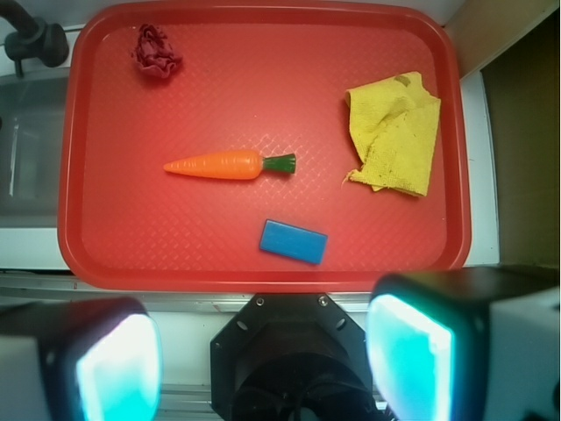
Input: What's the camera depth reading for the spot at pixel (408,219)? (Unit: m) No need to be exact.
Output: Around 0.29 m
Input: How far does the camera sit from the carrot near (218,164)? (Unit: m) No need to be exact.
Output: Around 0.27 m
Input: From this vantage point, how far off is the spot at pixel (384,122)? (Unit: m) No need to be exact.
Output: Around 0.29 m
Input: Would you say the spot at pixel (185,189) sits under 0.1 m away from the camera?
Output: No
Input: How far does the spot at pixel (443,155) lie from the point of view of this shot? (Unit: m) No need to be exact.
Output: Around 0.30 m
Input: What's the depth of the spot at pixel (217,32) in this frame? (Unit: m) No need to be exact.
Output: Around 0.31 m
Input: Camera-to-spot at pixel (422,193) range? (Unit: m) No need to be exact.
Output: Around 0.28 m
